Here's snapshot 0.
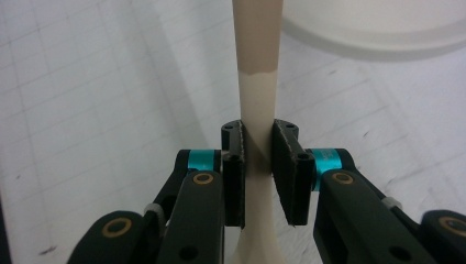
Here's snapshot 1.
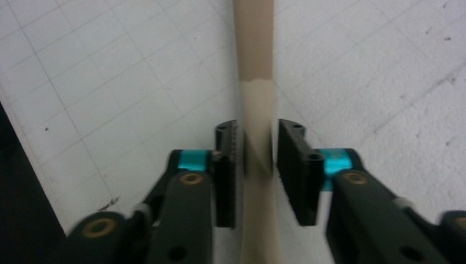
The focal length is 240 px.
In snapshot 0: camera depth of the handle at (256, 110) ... 9.4 cm
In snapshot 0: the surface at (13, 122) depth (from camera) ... 16.2 cm
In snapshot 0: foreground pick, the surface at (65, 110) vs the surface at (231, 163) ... The surface at (231, 163)
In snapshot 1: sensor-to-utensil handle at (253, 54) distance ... 9.6 cm
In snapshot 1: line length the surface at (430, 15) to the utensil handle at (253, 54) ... 10.5 cm
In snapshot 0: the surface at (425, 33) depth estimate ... 13.6 cm
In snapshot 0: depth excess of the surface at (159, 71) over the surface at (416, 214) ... 3.3 cm
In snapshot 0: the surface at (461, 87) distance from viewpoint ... 13.9 cm
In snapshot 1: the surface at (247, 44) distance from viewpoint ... 9.7 cm
